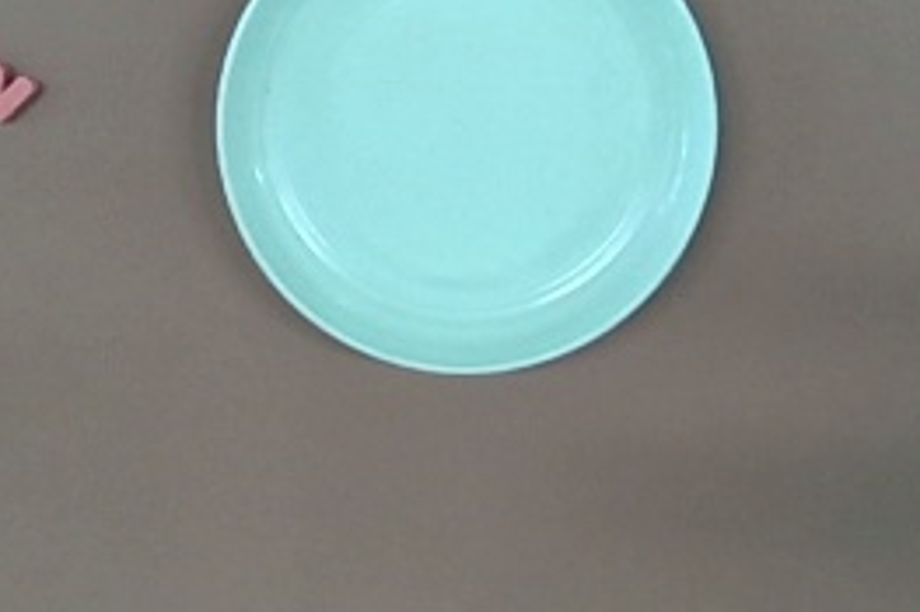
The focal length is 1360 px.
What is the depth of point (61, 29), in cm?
56.0
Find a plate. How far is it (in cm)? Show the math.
Pixel: (463, 82)
Edges: (218, 125), (715, 125)
Apparent size = 715 − 218 = 497 px
Real size ≈ 19.8 cm
Distance = focal length × real size ÷ apparent size = 1360 × 19.8 ÷ 497 = 54.2 cm
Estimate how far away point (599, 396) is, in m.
0.59
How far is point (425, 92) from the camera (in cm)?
55.5
